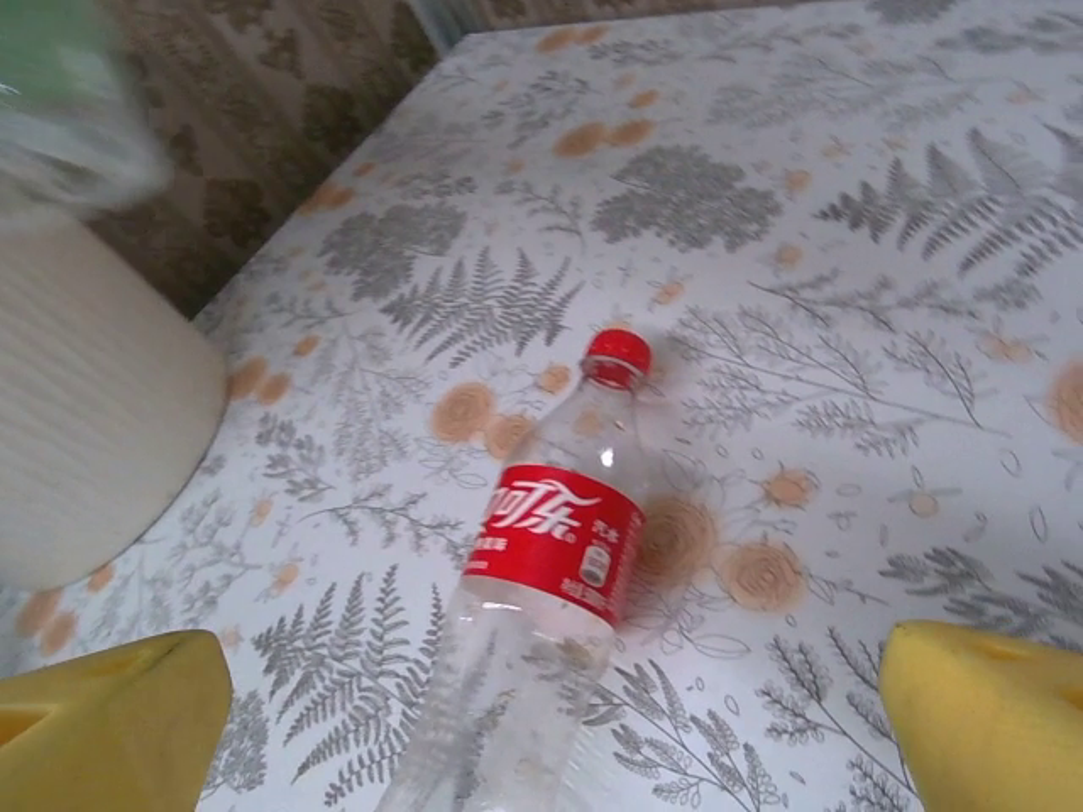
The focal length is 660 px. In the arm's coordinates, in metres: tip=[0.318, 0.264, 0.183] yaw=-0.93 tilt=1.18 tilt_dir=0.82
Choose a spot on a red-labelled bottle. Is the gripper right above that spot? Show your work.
Red-labelled bottle: pixel (535, 604)
Spot straight below the gripper: below the picture
Gap right in the picture: about -0.055 m
Gap up in the picture: about 0.062 m
Picture right, in the arm's axes = (cos(yaw), sin(yaw)) = (cos(-0.93), sin(-0.93)) = (0.598, -0.802)
Picture up, in the arm's axes = (-sin(yaw), cos(yaw)) = (0.802, 0.598)
Move = gap right * picture right + gap up * picture up = -0.055 * (0.598, -0.802) + 0.062 * (0.802, 0.598) = (0.017, 0.081) m
Goal = tip + move = (0.318, 0.264) + (0.017, 0.081) = (0.335, 0.345) m
Length of the move = sqrt(0.017^2 + 0.081^2) = 0.083 m
Lined up (within 0.02 m)? 0.083 >= 0.02, so no
